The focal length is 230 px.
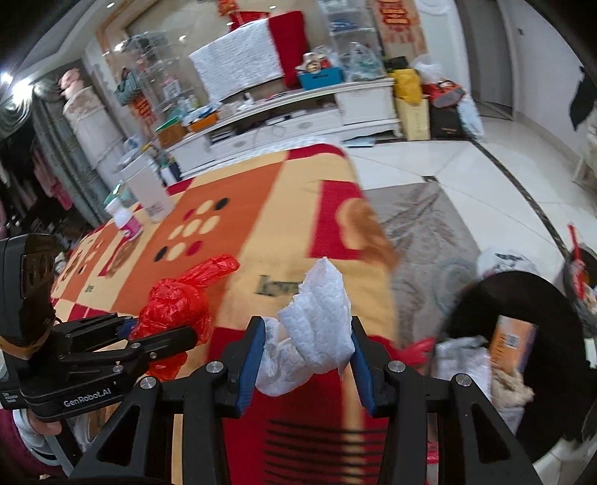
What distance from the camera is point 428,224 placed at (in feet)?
2.795

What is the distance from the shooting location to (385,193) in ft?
3.461

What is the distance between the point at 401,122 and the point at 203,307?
180.0cm

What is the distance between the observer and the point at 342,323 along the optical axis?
93 mm

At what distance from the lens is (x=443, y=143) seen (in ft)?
4.143

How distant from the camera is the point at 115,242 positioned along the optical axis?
479mm

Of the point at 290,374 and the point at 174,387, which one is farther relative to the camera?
the point at 290,374

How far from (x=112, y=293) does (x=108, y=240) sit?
0.332 m

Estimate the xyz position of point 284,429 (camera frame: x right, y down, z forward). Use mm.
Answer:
(-11, 119, 135)

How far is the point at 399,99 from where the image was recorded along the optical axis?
3.906 feet

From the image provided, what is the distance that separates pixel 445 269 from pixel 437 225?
0.756ft

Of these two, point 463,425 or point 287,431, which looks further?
point 287,431

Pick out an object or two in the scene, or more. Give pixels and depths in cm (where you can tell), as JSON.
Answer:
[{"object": "black bin", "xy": [553, 367]}, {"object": "crumpled white tissue", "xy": [317, 328], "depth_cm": 9.3}]

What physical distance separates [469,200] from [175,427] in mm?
1264

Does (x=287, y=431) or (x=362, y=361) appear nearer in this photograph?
(x=362, y=361)

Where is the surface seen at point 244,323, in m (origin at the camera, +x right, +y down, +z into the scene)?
(-0.052, 0.054, 0.206)

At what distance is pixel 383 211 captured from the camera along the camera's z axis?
0.972 m

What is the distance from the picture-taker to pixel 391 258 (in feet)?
0.757
